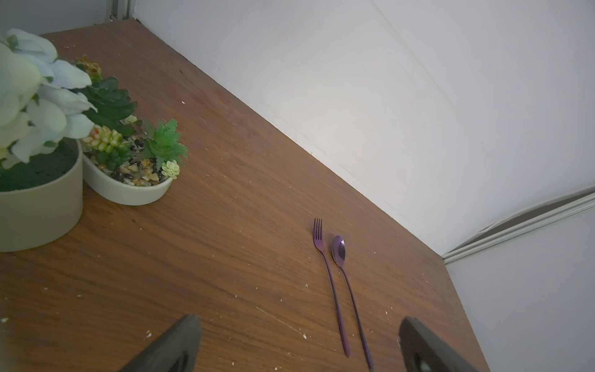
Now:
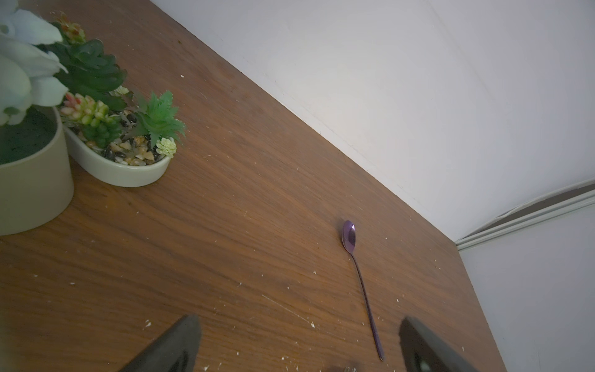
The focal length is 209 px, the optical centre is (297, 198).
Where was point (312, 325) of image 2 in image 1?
[304, 336]
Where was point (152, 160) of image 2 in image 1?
[156, 181]
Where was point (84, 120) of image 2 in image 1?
[100, 147]
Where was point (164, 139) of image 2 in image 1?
[169, 163]
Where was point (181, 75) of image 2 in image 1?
[182, 101]
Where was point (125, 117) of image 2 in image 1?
[133, 142]
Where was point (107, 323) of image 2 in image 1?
[111, 333]
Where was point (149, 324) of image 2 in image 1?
[149, 334]
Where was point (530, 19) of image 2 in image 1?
[489, 59]
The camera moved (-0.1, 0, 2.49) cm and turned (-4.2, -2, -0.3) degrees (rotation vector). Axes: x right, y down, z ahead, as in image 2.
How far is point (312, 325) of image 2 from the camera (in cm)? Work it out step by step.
Match in image 1: (304, 336)
Lens distortion: small, but non-square pixels can throw off triangulation
Depth by eye ≈ 29.3 cm
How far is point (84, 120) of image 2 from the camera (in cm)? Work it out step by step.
Match in image 1: (100, 147)
Lens distortion: small
With the camera's turn undone = (100, 147) rotated by (4.2, 2, 0.3) degrees = (110, 131)
Parallax in x = 110 − 84 = 26 px
Pixels from centre = 110 − 297 = -187 px
Depth = (focal length × move right − pixels from centre × move ahead) / parallax = (209 × (-0.1) − (-187) × 2.49) / 26 = (-20.9 − (-465.63)) / 26 = 444.73 / 26 = 17.1 cm
